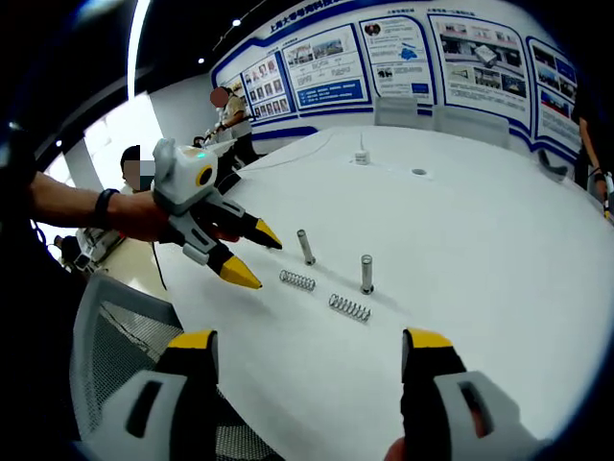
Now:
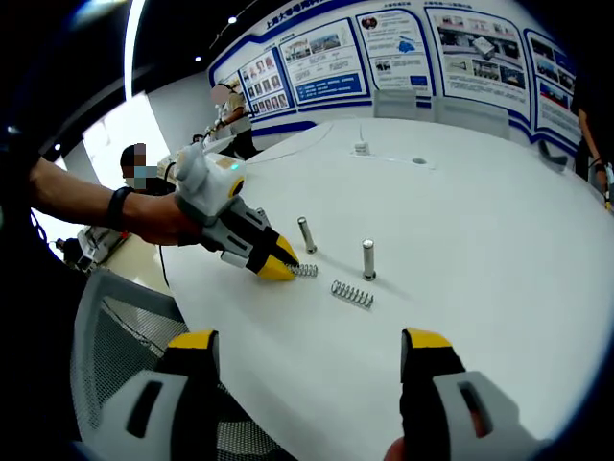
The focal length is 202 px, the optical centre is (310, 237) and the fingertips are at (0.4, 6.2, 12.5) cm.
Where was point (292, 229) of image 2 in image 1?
[291, 239]
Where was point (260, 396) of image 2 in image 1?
[257, 399]
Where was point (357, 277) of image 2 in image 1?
[355, 290]
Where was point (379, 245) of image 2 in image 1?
[377, 258]
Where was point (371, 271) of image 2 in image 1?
[369, 285]
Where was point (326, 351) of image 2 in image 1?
[324, 363]
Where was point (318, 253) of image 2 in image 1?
[316, 265]
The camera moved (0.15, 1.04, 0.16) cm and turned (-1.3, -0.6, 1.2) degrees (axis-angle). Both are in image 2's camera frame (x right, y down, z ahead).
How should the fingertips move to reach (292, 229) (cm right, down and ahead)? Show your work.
Match in image 1: (291, 239)
Lens distortion: small
Without the rotation = (291, 239) rotated by (1.3, 0.6, -1.2) degrees = (293, 235)
Parallax in y = 235 − 229 = 6 px, too small to triangulate
Estimated depth ≈ 35.5 cm
Right of the camera ≈ -3.3 cm
Down from the camera ≈ -1.6 cm
From the fingertips = (right, down, depth) − fingertips = (-3.3, -1.6, 35.5) − (0.4, 6.2, 12.5) = (-3.7, -7.8, 23.0) cm
If I closed now, would that point be between the fingertips? no
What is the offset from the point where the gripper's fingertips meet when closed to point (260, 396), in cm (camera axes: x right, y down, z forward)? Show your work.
Match in image 1: (257, 399)
Lens distortion: too large to triangulate
Estimated depth ≈ 15.6 cm
Right of the camera ≈ -5.2 cm
Down from the camera ≈ 16.2 cm
From the fingertips = (right, down, depth) − fingertips = (-5.2, 16.2, 15.6) − (0.4, 6.2, 12.5) = (-5.6, 10.0, 3.1) cm
If I closed now, would that point be between the fingertips? no
